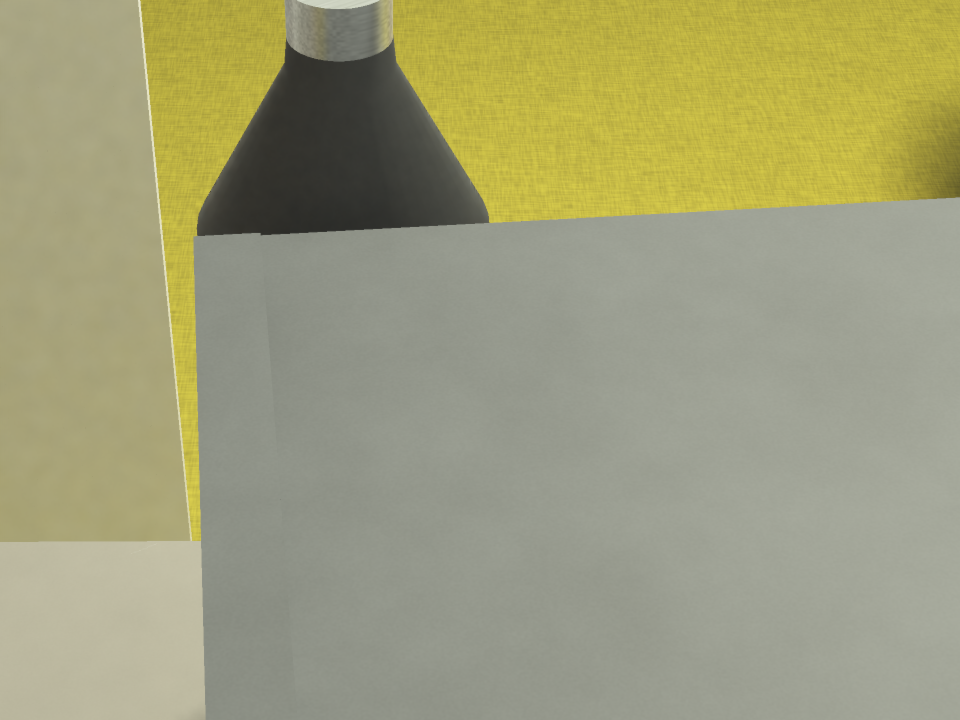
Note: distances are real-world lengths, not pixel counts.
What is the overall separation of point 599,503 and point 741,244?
0.113 metres

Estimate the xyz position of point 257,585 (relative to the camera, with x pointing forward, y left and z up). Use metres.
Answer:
(0.390, 0.047, -0.048)

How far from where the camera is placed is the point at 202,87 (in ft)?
9.206

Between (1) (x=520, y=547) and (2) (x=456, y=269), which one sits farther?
(2) (x=456, y=269)

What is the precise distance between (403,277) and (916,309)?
133 mm

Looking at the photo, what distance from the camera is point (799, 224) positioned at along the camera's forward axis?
505mm

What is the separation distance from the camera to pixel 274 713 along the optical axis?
36.3 centimetres

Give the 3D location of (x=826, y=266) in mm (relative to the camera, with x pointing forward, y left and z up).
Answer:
(489, -92, 25)

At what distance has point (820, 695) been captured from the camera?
0.371 m

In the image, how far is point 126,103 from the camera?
1.440m

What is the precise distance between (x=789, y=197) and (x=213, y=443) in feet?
7.392

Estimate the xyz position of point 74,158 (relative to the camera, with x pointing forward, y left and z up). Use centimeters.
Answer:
(146.7, 32.3, 16.0)

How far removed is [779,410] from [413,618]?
111mm

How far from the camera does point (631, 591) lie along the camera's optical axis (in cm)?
39.2

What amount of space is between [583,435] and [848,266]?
0.103m

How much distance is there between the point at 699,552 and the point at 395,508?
0.223ft

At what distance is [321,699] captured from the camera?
366 millimetres

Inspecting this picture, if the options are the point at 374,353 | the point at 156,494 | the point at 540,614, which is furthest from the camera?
the point at 156,494

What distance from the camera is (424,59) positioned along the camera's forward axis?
113.88 inches

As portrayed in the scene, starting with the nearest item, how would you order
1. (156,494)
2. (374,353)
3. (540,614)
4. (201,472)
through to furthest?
1. (540,614)
2. (201,472)
3. (374,353)
4. (156,494)

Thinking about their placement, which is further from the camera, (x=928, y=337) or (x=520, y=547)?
(x=928, y=337)

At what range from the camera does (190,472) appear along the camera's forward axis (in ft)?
6.949
